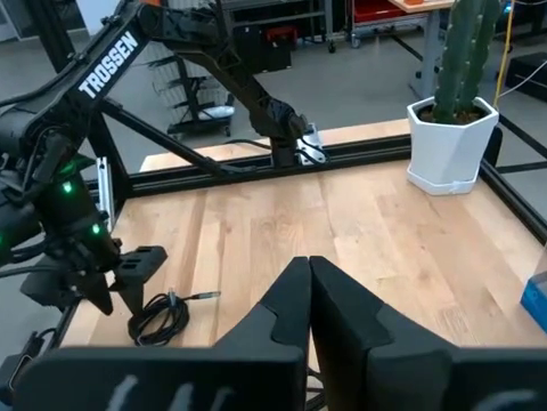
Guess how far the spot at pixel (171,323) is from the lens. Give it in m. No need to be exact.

about 0.50m

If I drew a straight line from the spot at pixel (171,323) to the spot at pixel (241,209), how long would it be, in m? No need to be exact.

about 0.27m

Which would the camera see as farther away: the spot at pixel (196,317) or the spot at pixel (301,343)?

the spot at pixel (196,317)

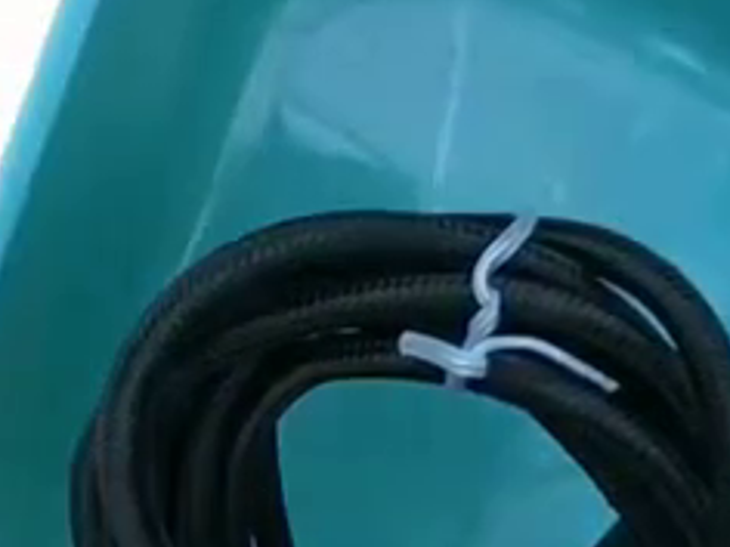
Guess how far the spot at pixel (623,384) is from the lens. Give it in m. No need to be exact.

about 0.09m

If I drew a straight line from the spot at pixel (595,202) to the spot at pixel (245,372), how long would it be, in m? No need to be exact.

about 0.07m

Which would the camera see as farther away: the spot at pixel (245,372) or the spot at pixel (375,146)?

the spot at pixel (375,146)

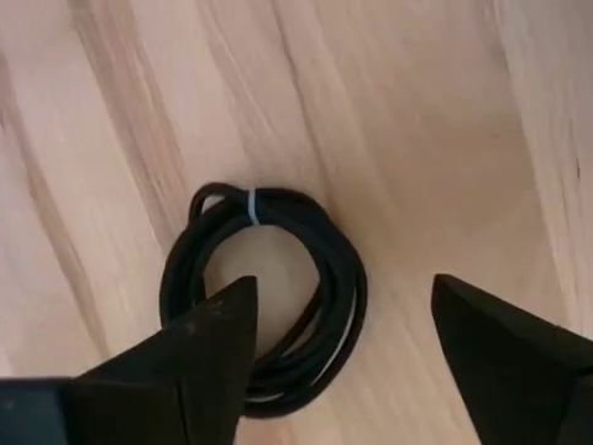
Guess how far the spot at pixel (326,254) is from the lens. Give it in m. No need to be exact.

about 0.14m

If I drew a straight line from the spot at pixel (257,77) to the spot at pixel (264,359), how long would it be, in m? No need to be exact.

about 0.11m

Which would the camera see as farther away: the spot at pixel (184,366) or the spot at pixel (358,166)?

the spot at pixel (358,166)

